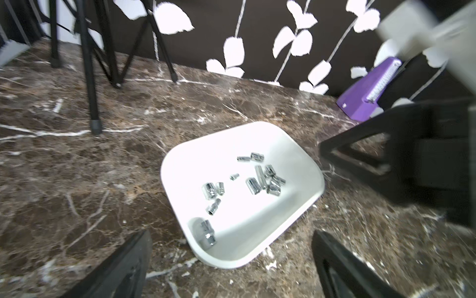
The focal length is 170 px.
Q1. How far is the fingertip position from the chrome socket at pixel (253, 185), in millimetres?
A1. 213 mm

